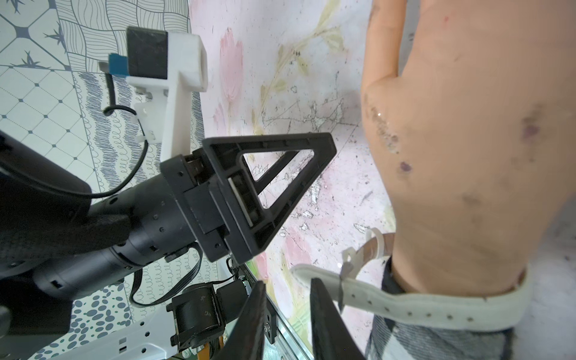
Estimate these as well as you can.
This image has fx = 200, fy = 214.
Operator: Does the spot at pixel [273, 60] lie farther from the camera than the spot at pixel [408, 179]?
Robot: Yes
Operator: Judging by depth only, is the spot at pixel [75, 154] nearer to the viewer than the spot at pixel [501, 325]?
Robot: No
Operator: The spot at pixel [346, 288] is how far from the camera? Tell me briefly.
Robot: 9.1 centimetres.
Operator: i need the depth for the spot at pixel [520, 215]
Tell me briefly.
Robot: It's roughly 6.8 centimetres from the lens.
